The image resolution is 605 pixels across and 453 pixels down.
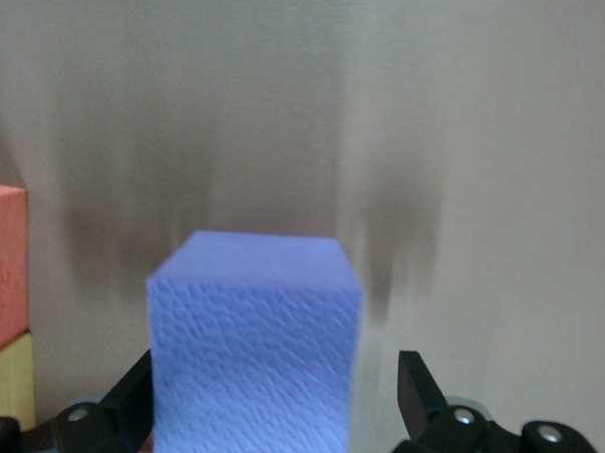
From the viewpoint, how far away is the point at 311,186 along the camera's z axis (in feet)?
0.53

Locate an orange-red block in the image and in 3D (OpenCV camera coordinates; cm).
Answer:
(4, 262), at (-11.5, 1.4, 15.0)

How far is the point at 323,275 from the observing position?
0.12 metres

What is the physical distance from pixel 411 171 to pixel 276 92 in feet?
0.21

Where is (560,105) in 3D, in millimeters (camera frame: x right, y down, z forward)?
(106, -50, 157)

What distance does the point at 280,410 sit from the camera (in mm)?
115

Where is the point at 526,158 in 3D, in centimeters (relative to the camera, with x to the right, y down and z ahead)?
(9.4, -2.9, 16.2)

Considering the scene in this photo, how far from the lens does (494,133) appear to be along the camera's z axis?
0.16 metres

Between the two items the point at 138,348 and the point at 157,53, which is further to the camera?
the point at 138,348

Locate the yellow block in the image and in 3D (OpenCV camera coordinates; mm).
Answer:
(4, 381), at (-120, 62, 157)

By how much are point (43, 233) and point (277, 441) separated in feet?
0.41

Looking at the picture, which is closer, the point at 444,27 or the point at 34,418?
the point at 444,27

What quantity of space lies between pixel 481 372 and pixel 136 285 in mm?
162

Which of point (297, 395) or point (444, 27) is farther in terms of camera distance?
point (444, 27)

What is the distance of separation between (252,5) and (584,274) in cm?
18.3

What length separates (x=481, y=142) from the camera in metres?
0.16

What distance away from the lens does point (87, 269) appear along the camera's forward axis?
16.5cm

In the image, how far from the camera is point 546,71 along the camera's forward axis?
0.507 feet

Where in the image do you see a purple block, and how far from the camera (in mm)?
(254, 341), 109 mm

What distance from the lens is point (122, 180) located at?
6.22 inches
